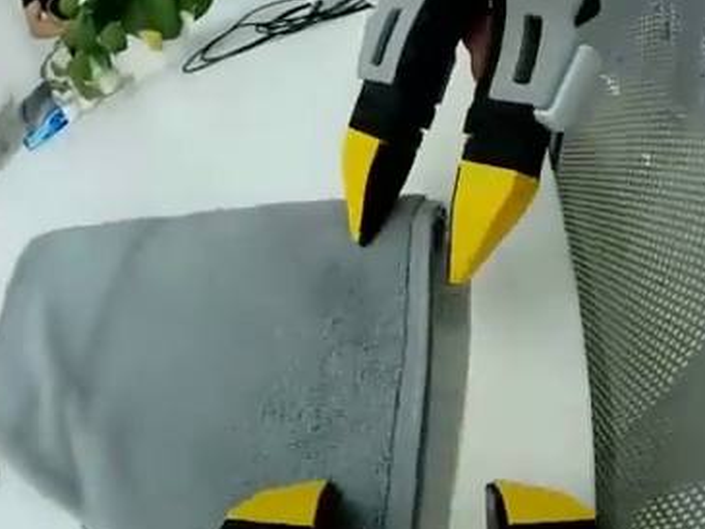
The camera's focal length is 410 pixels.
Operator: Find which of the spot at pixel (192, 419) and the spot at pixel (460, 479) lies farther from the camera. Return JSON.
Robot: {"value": "spot at pixel (192, 419)"}
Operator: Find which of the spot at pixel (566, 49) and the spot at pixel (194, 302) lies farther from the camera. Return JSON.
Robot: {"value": "spot at pixel (194, 302)"}
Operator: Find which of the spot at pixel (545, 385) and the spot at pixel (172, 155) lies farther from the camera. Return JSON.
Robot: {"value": "spot at pixel (172, 155)"}
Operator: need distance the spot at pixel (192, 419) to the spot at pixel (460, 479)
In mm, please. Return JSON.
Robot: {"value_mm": 102}
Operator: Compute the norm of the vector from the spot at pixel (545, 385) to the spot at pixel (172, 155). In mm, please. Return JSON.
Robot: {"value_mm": 349}
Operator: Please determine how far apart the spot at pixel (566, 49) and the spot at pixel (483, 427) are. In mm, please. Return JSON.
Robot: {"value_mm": 131}
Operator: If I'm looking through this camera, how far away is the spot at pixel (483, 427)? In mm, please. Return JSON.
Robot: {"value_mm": 130}
